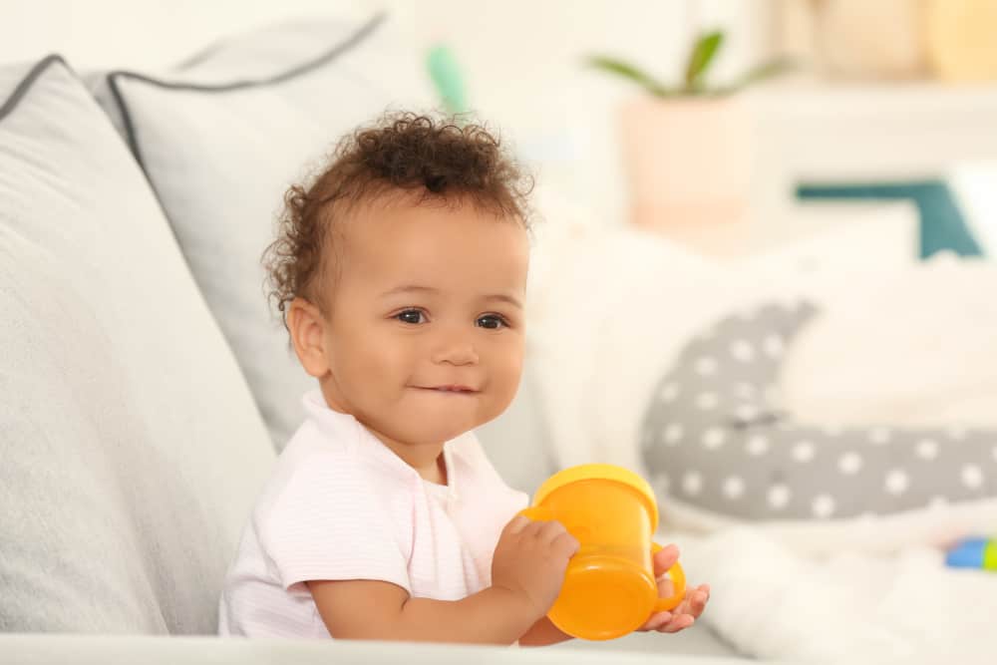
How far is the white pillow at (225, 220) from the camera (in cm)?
172.8
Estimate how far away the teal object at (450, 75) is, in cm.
404.2
